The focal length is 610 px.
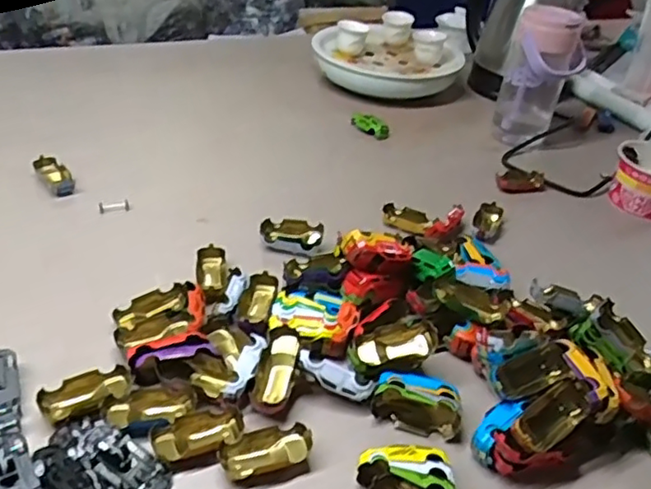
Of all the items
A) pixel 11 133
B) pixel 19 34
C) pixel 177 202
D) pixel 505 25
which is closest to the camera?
pixel 177 202

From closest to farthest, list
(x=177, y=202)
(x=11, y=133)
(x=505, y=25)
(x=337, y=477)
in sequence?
(x=337, y=477), (x=177, y=202), (x=11, y=133), (x=505, y=25)

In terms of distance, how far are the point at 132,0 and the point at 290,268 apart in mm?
2014

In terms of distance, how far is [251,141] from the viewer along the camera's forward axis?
785 millimetres

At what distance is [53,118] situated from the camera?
79.0cm

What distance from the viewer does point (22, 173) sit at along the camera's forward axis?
0.69 metres

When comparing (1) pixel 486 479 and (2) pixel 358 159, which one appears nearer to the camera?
(1) pixel 486 479

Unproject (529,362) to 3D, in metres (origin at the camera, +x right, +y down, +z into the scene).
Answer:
(0.161, 0.093, 0.483)

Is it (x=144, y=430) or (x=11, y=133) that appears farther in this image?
(x=11, y=133)

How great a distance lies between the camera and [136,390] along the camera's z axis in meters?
0.46

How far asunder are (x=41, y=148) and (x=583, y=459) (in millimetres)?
660

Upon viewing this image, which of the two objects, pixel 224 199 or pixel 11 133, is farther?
pixel 11 133

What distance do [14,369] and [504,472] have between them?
36.2 cm

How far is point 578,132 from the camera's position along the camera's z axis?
93.5 centimetres

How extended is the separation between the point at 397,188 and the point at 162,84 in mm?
409

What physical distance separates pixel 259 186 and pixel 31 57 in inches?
19.77

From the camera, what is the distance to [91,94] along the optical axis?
33.62 inches

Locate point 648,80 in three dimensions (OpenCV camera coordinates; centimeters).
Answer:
(51.3, -26.1, 97.2)

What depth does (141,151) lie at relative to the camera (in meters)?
0.74

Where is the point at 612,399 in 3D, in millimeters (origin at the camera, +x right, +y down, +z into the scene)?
(203, 110, 435)

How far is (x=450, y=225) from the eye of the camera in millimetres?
661

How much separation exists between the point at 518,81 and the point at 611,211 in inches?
8.62

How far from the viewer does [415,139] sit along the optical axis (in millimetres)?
850
